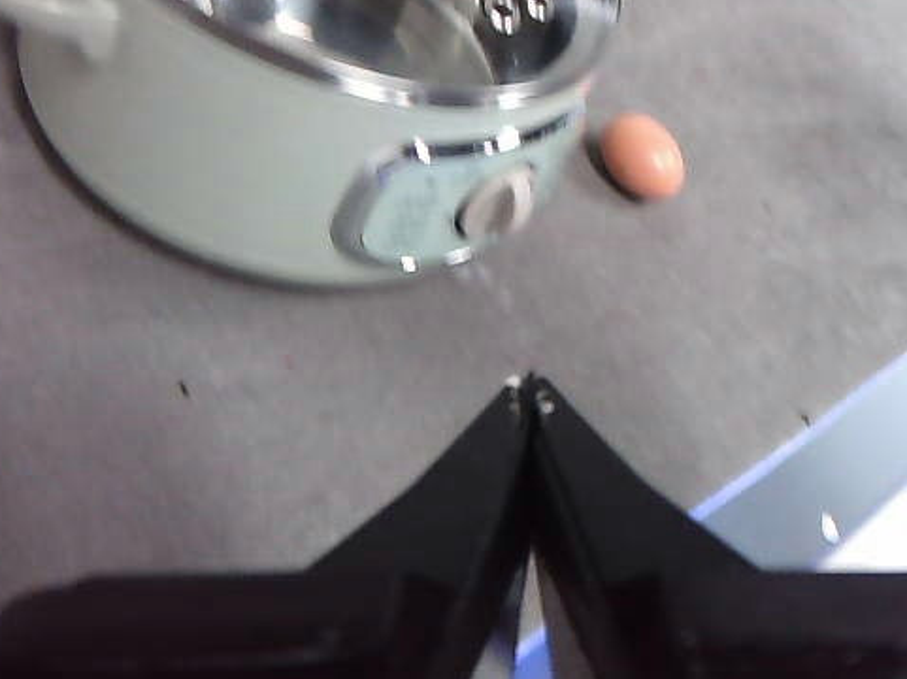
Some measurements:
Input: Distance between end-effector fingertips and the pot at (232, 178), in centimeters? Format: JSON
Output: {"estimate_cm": 21.1}
